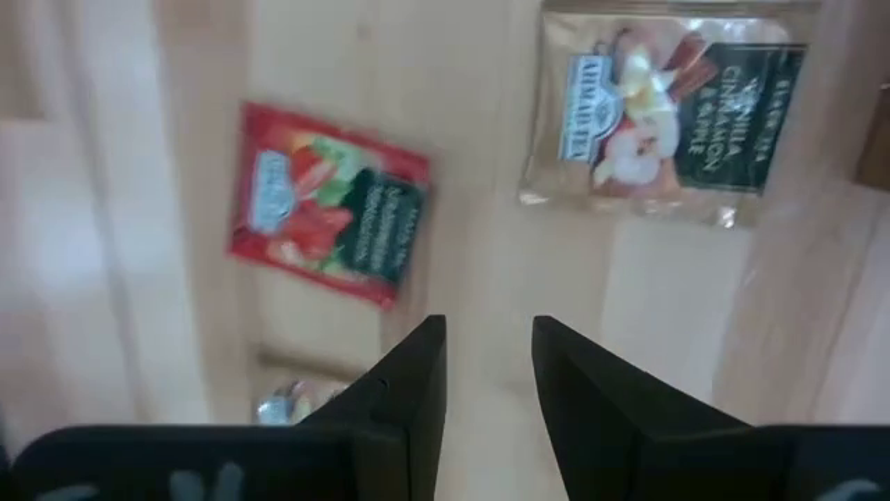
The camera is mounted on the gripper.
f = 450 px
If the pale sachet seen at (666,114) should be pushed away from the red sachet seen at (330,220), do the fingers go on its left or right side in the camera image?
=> Left.
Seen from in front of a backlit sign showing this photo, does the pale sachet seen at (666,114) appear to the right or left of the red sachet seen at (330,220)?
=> Right.
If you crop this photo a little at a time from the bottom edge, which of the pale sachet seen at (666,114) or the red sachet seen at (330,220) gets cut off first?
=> The red sachet.
